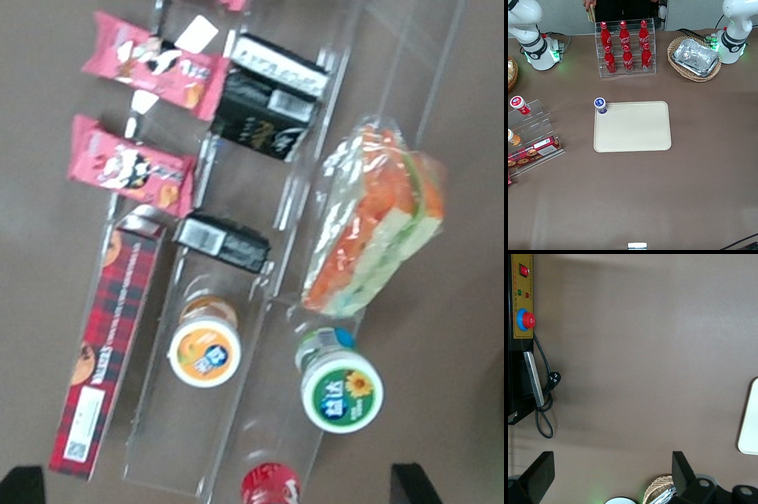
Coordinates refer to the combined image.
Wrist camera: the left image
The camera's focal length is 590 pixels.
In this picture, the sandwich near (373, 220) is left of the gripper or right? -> right
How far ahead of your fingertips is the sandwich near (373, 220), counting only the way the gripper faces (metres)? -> roughly 0.225 m
